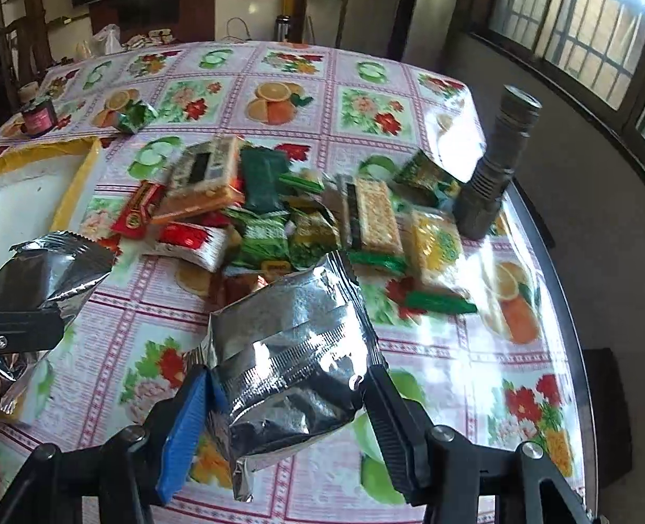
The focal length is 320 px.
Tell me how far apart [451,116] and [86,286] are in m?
0.46

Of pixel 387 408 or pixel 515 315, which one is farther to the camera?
pixel 515 315

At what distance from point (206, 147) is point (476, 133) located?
36.1 cm

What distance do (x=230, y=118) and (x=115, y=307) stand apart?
0.27m

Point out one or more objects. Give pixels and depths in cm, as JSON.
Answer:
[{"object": "grey flashlight", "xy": [496, 163], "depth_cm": 24.1}]

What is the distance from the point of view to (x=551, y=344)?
0.733 ft

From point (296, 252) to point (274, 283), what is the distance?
10.3cm

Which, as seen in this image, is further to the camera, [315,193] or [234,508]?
[315,193]

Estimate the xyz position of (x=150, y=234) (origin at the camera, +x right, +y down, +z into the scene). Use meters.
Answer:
(-0.135, -0.024, 0.229)

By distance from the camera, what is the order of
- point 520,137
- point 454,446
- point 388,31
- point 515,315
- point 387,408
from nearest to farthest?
1. point 454,446
2. point 387,408
3. point 520,137
4. point 515,315
5. point 388,31

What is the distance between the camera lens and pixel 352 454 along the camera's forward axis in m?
0.16

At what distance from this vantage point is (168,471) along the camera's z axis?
0.192 feet

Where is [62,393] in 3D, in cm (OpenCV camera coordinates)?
(-16.5, 8.2, 14.3)

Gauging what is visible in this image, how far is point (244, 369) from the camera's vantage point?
0.10m

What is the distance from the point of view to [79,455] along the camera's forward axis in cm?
5.5

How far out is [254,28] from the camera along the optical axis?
1803 millimetres

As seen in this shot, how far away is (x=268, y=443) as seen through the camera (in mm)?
94

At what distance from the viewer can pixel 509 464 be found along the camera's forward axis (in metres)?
0.06
